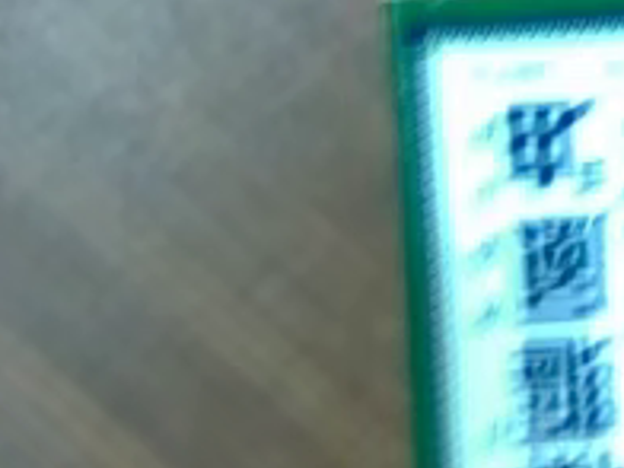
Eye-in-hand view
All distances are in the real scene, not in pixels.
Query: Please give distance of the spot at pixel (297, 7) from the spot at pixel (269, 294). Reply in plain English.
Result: A straight line from the spot at pixel (297, 7) to the spot at pixel (269, 294) would be 35 millimetres long.
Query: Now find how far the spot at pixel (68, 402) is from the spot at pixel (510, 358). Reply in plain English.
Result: As the crow flies, the spot at pixel (510, 358) to the spot at pixel (68, 402) is 59 millimetres.
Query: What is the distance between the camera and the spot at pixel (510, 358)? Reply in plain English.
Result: Along the camera's viewing axis, the spot at pixel (510, 358) is 91 millimetres out.
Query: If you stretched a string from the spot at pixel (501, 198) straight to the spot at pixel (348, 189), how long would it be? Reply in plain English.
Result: The distance of the spot at pixel (501, 198) from the spot at pixel (348, 189) is about 34 millimetres.
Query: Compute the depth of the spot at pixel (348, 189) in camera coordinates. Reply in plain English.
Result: The depth of the spot at pixel (348, 189) is 125 millimetres.
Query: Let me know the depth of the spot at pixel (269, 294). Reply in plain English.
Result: The camera is separated from the spot at pixel (269, 294) by 126 millimetres.
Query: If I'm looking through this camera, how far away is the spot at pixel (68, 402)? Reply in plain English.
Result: The spot at pixel (68, 402) is at a depth of 128 millimetres.
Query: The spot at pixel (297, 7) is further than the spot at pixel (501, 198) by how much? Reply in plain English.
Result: The depth gap between the spot at pixel (501, 198) and the farther spot at pixel (297, 7) is 36 millimetres.
